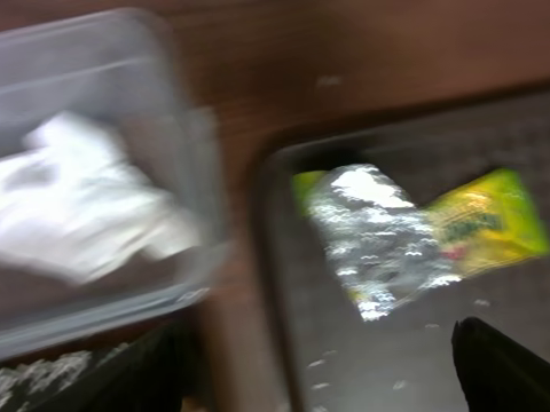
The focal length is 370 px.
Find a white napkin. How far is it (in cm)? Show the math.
Pixel: (63, 210)
Edges: (28, 151), (102, 276)
Apparent size = sqrt((102 - 28)**2 + (276 - 151)**2) = 145 px
Physical size ~ 10.0 cm
Depth = focal length * physical size / apparent size = 370 * 10.0 / 145 = 25.5 cm
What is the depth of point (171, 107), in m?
0.25
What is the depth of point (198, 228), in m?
0.25
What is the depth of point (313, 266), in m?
0.25
